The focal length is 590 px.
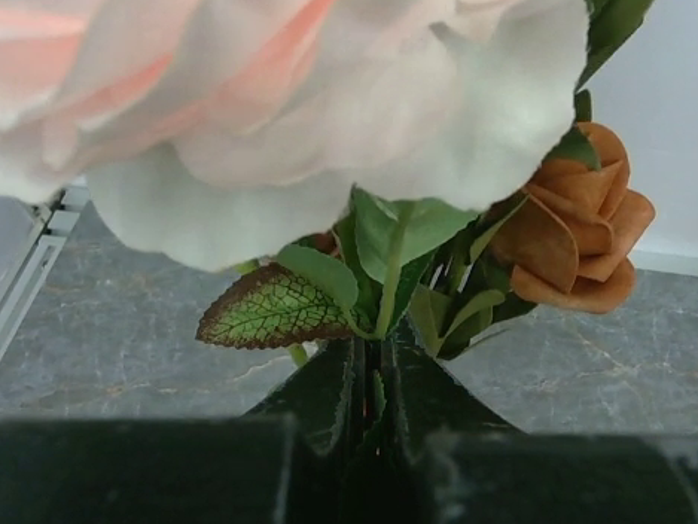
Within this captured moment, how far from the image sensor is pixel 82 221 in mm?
564

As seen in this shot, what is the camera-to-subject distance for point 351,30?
0.062m

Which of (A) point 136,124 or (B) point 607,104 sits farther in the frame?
(B) point 607,104

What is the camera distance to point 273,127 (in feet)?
0.220

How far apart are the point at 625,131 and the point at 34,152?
0.432 metres

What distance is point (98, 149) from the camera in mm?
65

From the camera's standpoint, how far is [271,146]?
6.8 centimetres

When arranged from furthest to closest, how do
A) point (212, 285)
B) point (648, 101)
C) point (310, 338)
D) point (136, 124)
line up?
1. point (212, 285)
2. point (648, 101)
3. point (310, 338)
4. point (136, 124)

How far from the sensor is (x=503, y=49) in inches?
2.84

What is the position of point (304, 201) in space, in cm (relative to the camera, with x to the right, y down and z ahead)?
(-0.6, -0.8, 7.5)

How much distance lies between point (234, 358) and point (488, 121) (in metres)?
0.429

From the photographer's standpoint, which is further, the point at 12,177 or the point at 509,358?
the point at 509,358

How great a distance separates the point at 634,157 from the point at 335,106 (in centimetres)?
43.2

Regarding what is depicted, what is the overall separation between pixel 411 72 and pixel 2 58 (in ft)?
0.140

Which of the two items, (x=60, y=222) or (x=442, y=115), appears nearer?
(x=442, y=115)

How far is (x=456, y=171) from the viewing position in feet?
0.242

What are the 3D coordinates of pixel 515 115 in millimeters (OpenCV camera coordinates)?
(21, -19, 73)

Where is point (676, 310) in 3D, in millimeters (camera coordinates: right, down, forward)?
(277, 41, 476)

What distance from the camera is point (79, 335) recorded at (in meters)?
0.497

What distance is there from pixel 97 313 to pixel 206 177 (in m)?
0.482

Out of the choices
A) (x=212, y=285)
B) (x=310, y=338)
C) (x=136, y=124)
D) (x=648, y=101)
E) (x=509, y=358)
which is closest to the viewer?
(x=136, y=124)

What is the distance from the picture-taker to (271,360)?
18.68 inches
